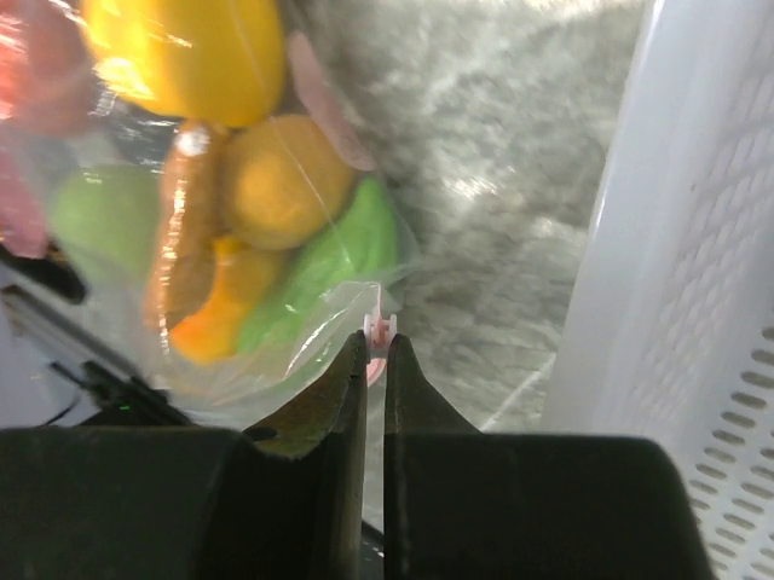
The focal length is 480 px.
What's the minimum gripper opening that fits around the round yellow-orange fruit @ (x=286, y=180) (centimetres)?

The physical width of the round yellow-orange fruit @ (x=286, y=180) comes out to 5.4 cm.

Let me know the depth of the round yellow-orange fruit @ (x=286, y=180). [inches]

In this image, the depth of the round yellow-orange fruit @ (x=286, y=180) is roughly 7.7 in.

